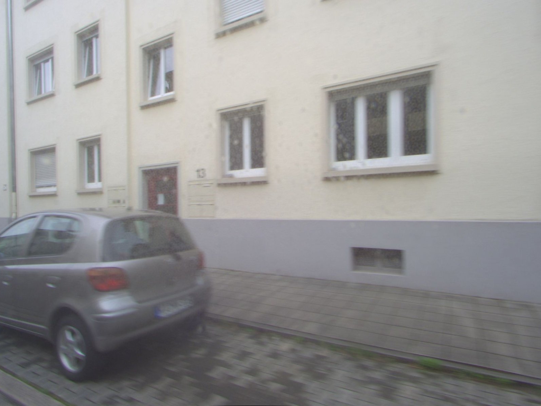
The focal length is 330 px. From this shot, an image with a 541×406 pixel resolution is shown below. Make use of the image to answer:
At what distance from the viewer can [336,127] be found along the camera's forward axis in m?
6.12

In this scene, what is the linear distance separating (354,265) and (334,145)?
2.09 meters

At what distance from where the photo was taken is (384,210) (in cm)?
554

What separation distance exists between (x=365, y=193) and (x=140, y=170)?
583 cm

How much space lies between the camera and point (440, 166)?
512 cm

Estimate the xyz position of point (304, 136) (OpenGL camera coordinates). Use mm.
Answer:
(622, 1176, -6196)

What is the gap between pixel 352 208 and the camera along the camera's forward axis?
5.78 meters

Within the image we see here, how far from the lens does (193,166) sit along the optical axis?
7.50m

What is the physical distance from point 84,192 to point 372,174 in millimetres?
8171

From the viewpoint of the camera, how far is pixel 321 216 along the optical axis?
603 centimetres

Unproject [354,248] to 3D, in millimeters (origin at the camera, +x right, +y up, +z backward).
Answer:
(1431, -745, -5758)

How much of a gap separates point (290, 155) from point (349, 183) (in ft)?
4.10

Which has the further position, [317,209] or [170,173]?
[170,173]

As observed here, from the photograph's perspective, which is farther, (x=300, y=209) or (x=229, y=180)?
(x=229, y=180)

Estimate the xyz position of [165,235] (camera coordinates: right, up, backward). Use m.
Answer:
(-1.23, -0.37, -3.83)

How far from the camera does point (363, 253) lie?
228 inches

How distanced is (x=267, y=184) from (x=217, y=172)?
1274 millimetres

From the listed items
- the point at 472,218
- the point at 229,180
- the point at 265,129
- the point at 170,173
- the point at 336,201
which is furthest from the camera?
the point at 170,173

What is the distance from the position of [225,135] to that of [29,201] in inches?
337

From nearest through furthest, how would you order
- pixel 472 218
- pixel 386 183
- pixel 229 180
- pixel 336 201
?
pixel 472 218
pixel 386 183
pixel 336 201
pixel 229 180

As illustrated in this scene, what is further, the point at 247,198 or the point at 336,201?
the point at 247,198

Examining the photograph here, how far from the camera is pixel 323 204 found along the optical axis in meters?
6.01

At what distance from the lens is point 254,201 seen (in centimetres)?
671
